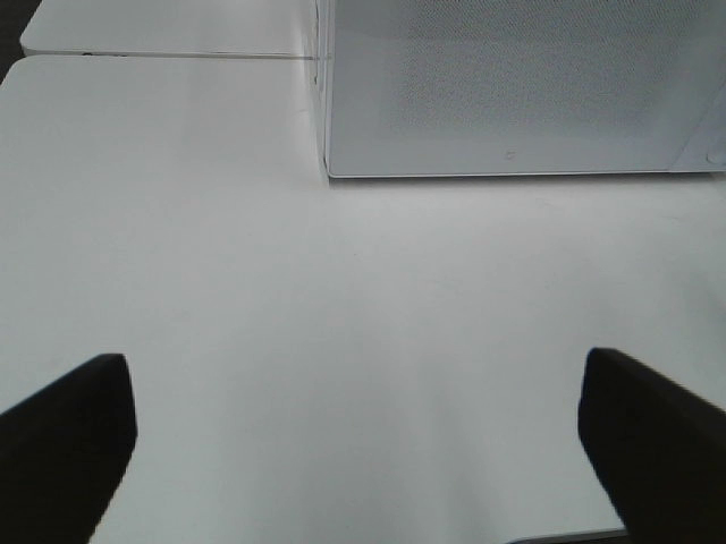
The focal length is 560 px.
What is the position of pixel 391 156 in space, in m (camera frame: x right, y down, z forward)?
(0.028, -0.082, 0.505)

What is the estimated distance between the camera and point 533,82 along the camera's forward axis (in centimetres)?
46.6

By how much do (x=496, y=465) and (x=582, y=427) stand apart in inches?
10.37

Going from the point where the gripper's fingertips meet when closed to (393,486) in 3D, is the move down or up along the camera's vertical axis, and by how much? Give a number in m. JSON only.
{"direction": "down", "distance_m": 0.117}

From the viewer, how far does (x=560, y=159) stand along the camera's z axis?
0.533 m

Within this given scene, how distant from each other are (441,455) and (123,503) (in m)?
0.196

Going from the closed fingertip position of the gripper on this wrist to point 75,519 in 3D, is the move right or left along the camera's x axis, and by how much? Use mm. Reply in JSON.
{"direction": "left", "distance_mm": 49}

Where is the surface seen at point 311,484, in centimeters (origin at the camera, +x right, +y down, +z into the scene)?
(-3.1, 14.6, 34.7)

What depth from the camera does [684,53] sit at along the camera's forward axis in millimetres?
469

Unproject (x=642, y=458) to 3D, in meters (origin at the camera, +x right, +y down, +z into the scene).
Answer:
(0.050, 0.037, 0.100)

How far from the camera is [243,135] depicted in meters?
0.575

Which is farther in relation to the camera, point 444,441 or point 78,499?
point 444,441

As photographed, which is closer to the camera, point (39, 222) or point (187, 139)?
point (39, 222)

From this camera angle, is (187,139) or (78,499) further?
(187,139)

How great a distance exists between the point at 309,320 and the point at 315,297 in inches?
0.86

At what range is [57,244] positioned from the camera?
18.27 inches

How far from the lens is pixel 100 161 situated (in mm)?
536

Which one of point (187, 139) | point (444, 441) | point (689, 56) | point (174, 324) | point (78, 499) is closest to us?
point (78, 499)

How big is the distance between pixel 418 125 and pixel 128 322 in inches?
11.07

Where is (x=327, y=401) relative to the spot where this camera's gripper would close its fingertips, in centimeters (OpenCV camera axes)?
(-2.3, 7.4, 26.4)

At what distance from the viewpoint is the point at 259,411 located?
0.377m

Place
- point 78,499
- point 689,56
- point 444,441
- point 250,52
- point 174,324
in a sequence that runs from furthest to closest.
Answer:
point 250,52 > point 689,56 > point 174,324 > point 444,441 > point 78,499

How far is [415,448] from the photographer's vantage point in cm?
36.7

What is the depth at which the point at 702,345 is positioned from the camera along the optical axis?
435 mm

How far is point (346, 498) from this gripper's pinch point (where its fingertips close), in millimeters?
253

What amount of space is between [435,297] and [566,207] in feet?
0.576

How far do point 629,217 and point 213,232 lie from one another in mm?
380
